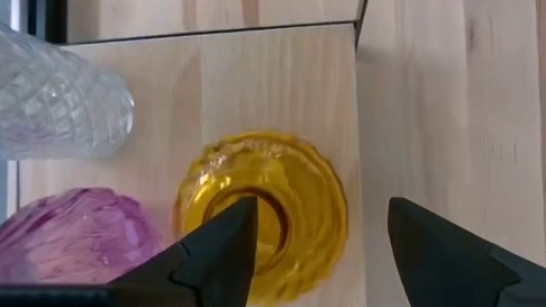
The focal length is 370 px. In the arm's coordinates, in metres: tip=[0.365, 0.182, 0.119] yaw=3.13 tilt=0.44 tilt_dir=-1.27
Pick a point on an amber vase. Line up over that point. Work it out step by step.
Amber vase: pixel (305, 225)
Spot straight below the gripper: (330, 211)
Offset right in the image ≈ -0.008 m
Offset up in the image ≈ -0.004 m
Image right, in the arm's axes = (cos(yaw), sin(yaw)) = (cos(3.13), sin(3.13)) = (-1.000, 0.012)
Image up, in the arm's axes = (-sin(yaw), cos(yaw)) = (-0.012, -1.000)
Move = offset right × image right + offset up × image up = -0.008 × (-1.000, 0.012) + (-0.004) × (-0.012, -1.000) = (0.008, 0.004) m
Target = tip + move = (0.365, 0.182) + (0.008, 0.004) = (0.373, 0.186) m
Distance to move = √(0.008² + 0.004²) = 0.009 m
Lined up before moving (within 0.02 m)? 0.009 < 0.02, so yes
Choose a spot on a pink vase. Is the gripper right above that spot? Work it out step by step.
Pink vase: pixel (67, 238)
Spot straight below the gripper: (330, 211)
Offset right in the image ≈ -0.104 m
Offset up in the image ≈ -0.013 m
Image right, in the arm's axes = (cos(yaw), sin(yaw)) = (cos(3.13), sin(3.13)) = (-1.000, 0.012)
Image up, in the arm's axes = (-sin(yaw), cos(yaw)) = (-0.012, -1.000)
Move = offset right × image right + offset up × image up = -0.104 × (-1.000, 0.012) + (-0.013) × (-0.012, -1.000) = (0.104, 0.012) m
Target = tip + move = (0.365, 0.182) + (0.104, 0.012) = (0.469, 0.194) m
Distance to move = √(0.104² + 0.012²) = 0.105 m
Lined up (within 0.02 m)? 0.105 ≥ 0.02, so no
